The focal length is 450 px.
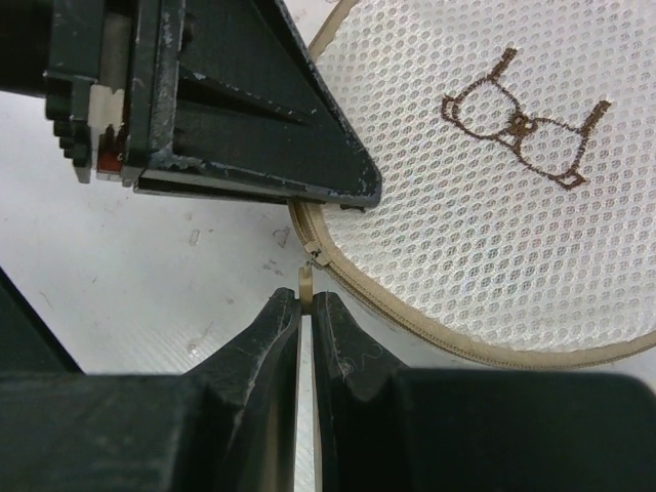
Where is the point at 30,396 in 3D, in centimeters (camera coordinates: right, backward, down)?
(-2.2, -3.2, 1.1)

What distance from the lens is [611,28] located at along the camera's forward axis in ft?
0.528

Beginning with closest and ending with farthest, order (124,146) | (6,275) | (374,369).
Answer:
(374,369) < (124,146) < (6,275)

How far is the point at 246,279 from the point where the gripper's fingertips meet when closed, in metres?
0.138

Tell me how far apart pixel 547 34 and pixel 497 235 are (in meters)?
0.079

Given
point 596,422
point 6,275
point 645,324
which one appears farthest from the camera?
point 6,275

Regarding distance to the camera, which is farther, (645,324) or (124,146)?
(645,324)

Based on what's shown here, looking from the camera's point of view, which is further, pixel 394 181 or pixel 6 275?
pixel 6 275

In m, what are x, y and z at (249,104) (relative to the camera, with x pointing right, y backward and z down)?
(-0.022, -0.126, -0.040)

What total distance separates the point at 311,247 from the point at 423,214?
0.137 feet

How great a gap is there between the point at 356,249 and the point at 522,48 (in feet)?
0.323

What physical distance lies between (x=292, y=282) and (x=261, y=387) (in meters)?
0.206

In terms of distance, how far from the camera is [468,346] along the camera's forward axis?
145 millimetres

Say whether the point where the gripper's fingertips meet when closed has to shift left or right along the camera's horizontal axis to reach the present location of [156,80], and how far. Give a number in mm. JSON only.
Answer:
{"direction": "left", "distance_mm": 33}

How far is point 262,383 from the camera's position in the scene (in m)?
0.073

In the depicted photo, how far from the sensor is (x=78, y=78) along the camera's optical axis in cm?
9.5

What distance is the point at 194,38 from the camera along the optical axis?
119 mm

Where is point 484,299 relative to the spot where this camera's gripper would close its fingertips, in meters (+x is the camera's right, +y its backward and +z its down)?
(0.060, -0.001, 0.000)

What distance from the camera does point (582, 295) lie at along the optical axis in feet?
0.500

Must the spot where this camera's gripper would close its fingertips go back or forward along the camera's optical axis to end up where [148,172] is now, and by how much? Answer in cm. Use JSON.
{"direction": "back", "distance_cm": 4.0}

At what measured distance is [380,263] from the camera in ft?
0.486

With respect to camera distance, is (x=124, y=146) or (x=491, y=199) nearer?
(x=124, y=146)

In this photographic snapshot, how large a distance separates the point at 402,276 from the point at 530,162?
0.062 meters

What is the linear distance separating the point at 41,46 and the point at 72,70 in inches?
1.05

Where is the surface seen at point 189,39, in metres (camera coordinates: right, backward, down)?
(-0.037, -0.118, -0.056)

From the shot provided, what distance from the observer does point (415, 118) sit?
0.164 metres

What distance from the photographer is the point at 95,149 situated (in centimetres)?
10.7
